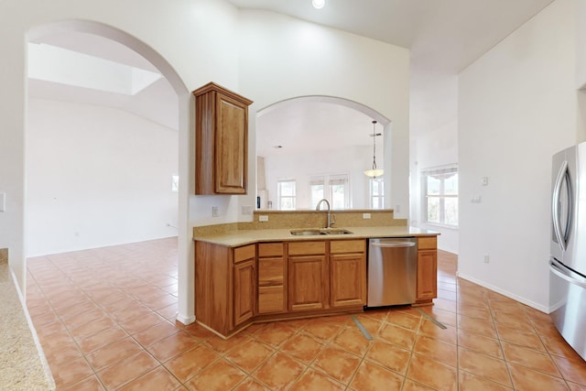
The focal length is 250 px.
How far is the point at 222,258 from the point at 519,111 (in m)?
3.71

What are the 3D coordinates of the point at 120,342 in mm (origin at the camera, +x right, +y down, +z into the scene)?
(-1456, 1236, 2098)

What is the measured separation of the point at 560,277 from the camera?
2104 millimetres

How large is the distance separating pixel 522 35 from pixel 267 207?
8.07 meters

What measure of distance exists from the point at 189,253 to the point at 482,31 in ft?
13.9

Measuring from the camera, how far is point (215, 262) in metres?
2.23

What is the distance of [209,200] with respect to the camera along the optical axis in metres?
2.57

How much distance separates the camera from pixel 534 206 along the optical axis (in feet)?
9.11

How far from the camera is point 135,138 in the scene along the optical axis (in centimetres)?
636

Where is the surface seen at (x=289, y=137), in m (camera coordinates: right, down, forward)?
(-0.09, -1.58, 6.80)

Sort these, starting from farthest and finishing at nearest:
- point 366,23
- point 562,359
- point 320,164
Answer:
point 320,164 → point 366,23 → point 562,359

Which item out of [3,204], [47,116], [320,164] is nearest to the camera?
[3,204]

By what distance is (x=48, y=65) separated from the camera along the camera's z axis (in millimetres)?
4387

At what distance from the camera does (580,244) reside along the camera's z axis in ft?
6.21

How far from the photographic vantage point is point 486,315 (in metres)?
2.58

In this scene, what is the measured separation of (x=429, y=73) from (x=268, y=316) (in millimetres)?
4214

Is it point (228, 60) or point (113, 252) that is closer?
point (228, 60)

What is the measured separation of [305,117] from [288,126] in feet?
2.38

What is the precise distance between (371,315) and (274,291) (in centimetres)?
106

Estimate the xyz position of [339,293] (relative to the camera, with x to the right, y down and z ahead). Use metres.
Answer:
(0.47, 1.00, 2.55)

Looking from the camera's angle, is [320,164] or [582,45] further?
[320,164]

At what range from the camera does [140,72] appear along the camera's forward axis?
4934mm
